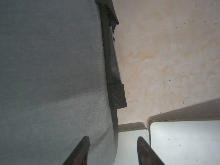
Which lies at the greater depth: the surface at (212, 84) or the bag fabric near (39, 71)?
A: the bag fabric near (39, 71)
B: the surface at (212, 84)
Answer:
B
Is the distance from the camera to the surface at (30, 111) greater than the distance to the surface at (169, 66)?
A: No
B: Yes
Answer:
A
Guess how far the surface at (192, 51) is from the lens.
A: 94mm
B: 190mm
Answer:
B
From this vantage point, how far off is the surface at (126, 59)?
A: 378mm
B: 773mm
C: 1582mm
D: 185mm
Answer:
D
